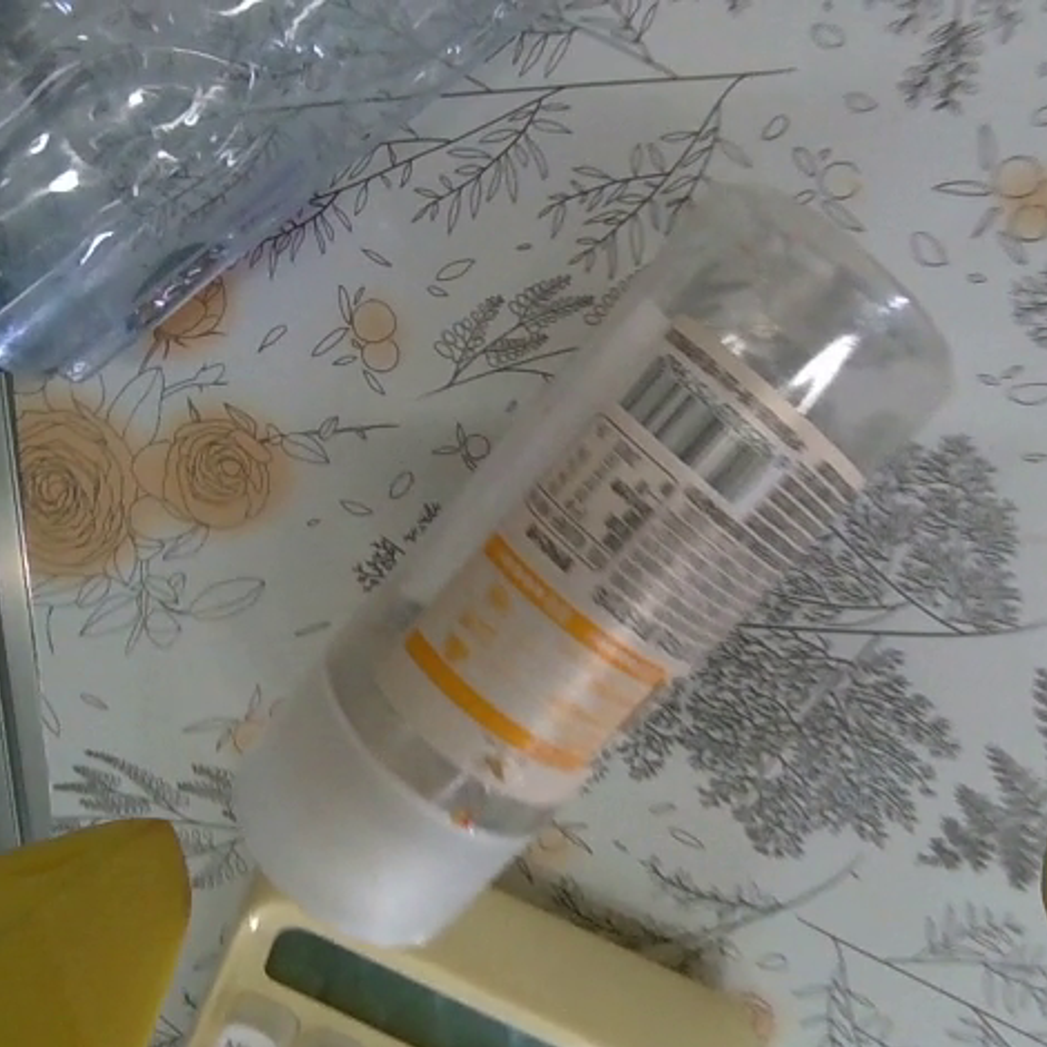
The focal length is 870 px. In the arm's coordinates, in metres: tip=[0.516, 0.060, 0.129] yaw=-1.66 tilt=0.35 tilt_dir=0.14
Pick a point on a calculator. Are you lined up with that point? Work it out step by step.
Calculator: pixel (475, 1005)
Spot straight below the gripper: (632, 695)
Offset right in the picture ~ -0.037 m
Offset up in the picture ~ -0.082 m
Picture right, in the arm's axes = (cos(yaw), sin(yaw)) = (cos(-1.66), sin(-1.66)) = (-0.089, -0.996)
Picture up, in the arm's axes = (-sin(yaw), cos(yaw)) = (0.996, -0.089)
Move = offset right * picture right + offset up * picture up = -0.037 * (-0.089, -0.996) + (-0.082) * (0.996, -0.089) = (-0.078, 0.044) m
New position = tip + move = (0.516, 0.060) + (-0.078, 0.044) = (0.438, 0.104) m
Distance to move = sqrt((-0.078)**2 + 0.044**2) = 0.090 m
Lined up (within 0.02 m)? 0.090 >= 0.02, so no
